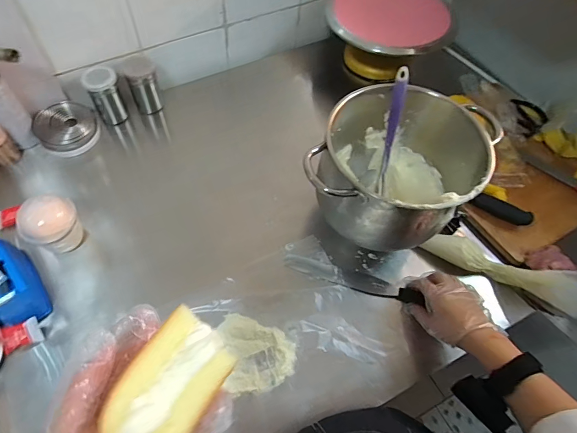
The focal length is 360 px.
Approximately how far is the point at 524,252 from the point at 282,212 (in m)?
0.463

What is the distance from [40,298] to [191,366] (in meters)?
0.518

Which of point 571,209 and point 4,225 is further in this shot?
point 571,209

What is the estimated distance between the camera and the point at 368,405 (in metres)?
0.552

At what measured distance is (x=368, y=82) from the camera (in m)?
0.925

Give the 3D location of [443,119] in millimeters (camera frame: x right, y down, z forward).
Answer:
(238, -150, 585)

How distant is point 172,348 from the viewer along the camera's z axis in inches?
7.43

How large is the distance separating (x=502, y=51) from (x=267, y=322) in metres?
0.801

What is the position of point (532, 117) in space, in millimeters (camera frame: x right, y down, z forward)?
(536, -219, 854)

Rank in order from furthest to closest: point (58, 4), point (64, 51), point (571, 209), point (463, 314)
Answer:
1. point (571, 209)
2. point (64, 51)
3. point (58, 4)
4. point (463, 314)

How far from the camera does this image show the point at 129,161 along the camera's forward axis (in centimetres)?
89.5

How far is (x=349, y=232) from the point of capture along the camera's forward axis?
0.600m

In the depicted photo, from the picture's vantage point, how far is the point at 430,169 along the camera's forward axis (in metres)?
0.662

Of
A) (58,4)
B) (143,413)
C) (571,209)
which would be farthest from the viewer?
(571,209)

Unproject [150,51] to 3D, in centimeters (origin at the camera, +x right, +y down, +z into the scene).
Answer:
(-30.4, -36.2, 77.0)

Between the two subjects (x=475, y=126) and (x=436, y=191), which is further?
(x=436, y=191)

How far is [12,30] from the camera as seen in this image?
60.4cm

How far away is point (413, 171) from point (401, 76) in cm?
17.8

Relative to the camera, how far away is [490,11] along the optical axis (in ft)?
2.738

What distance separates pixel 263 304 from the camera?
618 millimetres

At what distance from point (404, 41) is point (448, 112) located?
55.0cm

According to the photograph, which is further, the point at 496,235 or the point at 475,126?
the point at 496,235

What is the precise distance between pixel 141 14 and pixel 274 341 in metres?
0.676
